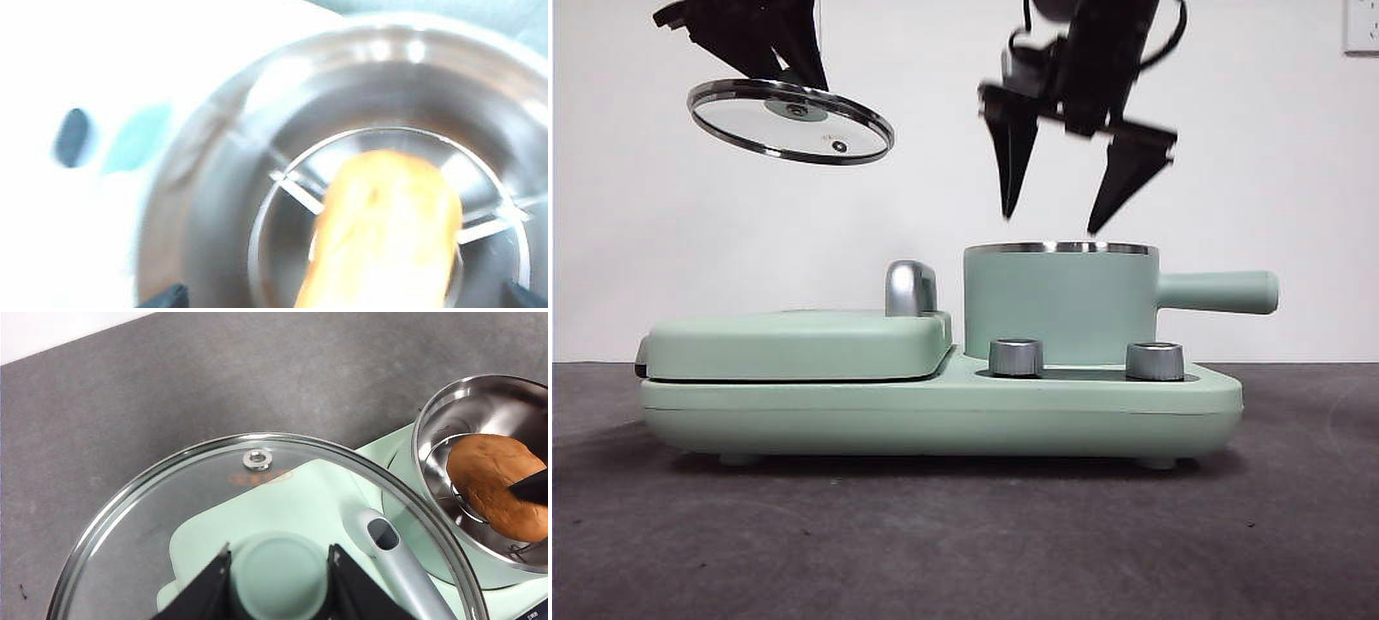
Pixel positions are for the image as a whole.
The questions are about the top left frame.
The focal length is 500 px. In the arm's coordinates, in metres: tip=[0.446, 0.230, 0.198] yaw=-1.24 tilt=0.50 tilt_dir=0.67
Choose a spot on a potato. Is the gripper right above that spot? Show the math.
Potato: pixel (370, 286)
Where the gripper would land: (362, 286)
Gap right in the picture ≈ 0.002 m
Gap up in the picture ≈ 0.000 m
Picture right, in the arm's axes = (cos(yaw), sin(yaw)) = (cos(-1.24), sin(-1.24)) = (0.325, -0.946)
Picture up, in the arm's axes = (-sin(yaw), cos(yaw)) = (0.946, 0.325)
Move = gap right · picture right + gap up · picture up = 0.002 · (0.325, -0.946) + 0.000 · (0.946, 0.325) = (0.001, -0.002) m
Target = tip + move = (0.446, 0.230) + (0.001, -0.002) = (0.447, 0.228) m
Distance to move = √(0.001² + (-0.002)²) = 0.002 m
Lined up (within 0.02 m)? 0.002 < 0.02, so yes
